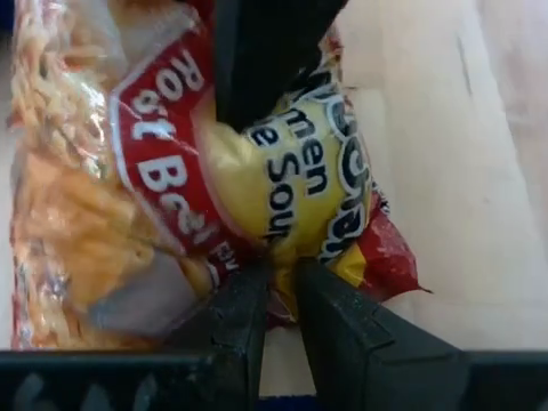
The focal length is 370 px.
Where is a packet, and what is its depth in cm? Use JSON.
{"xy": [161, 199], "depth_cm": 7.6}
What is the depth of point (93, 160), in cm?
7.3
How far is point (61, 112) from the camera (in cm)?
7.4
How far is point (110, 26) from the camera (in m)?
0.072
